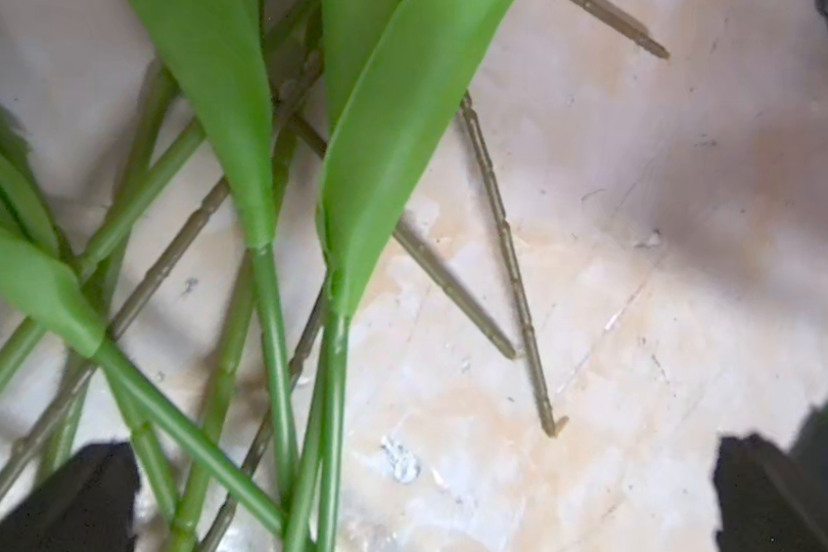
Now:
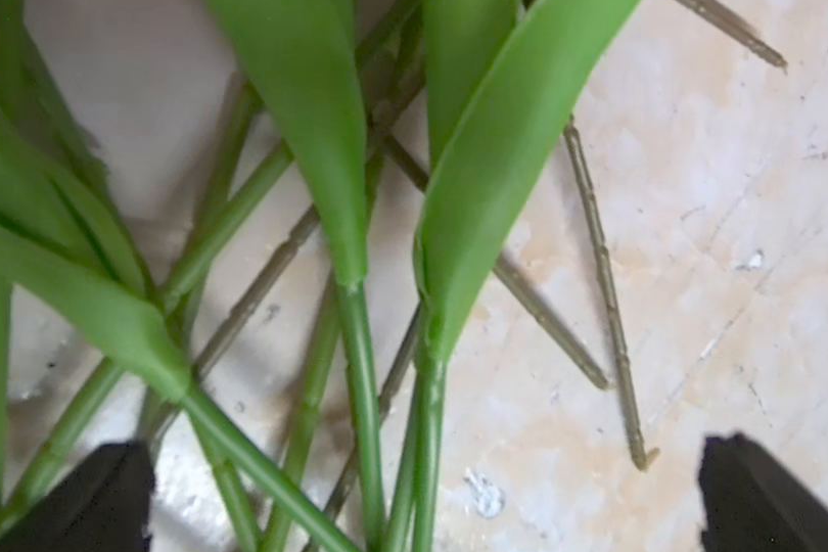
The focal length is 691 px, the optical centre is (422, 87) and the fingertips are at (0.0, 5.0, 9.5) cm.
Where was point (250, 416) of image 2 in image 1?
[170, 385]
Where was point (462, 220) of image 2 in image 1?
[360, 180]
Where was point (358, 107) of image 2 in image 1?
[264, 85]
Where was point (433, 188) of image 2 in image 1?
[332, 150]
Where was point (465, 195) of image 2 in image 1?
[362, 157]
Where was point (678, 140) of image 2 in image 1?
[575, 127]
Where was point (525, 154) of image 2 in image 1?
[418, 120]
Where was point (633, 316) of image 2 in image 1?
[538, 289]
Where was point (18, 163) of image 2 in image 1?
out of view
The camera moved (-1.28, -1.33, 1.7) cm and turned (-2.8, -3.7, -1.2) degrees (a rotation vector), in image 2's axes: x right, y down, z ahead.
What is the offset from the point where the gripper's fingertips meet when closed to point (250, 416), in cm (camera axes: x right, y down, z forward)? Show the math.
Same point in image 1: (170, 385)
Lens distortion: small
Corrected for the turn = (170, 385) rotated by (2.8, 3.7, 1.2) degrees = (218, 335)
Parallax in y = 335 - 416 = -81 px
Pixels from centre = 335 - 87 = 248 px
Depth = (focal length · move down - pixels from centre · move ahead) / parallax = (691 · (-1.33) - 248 · 1.7) / (-81) = (-919.03 - 421.6) / (-81) = -1340.63 / (-81) = 16.6 cm
Right of the camera ≈ -4.1 cm
Down from the camera ≈ 7.4 cm
From the fingertips = (right, down, depth) - fingertips = (-4.1, 7.4, 16.6) - (0.0, 5.0, 9.5) = (-4.1, 2.4, 7.1) cm
If I closed now, would that point be between the fingertips? no
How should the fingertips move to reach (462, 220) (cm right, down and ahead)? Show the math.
Same point in image 1: (360, 180)
Lens distortion: small
Corrected for the turn = (360, 180) rotated by (2.8, 3.7, 1.2) degrees = (403, 145)
Parallax in y = 145 - 220 = -75 px
Pixels from centre = 145 - 87 = 58 px
Depth = (focal length · move down - pixels from centre · move ahead) / parallax = (691 · (-1.33) - 58 · 1.7) / (-75) = (-919.03 - 98.6) / (-75) = -1017.63 / (-75) = 13.6 cm
Right of the camera = (x - centre x) · depth / focal length = (462 - 422) · 13.6 / 691 = 0.8 cm
Down from the camera = (y - centre y) · depth / focal length = (220 - 87) · 13.6 / 691 = 2.6 cm
From the fingertips = (right, down, depth) - fingertips = (0.8, 2.6, 13.6) - (0.0, 5.0, 9.5) = (0.8, -2.4, 4.1) cm
If I closed now, would that point be between the fingertips? no
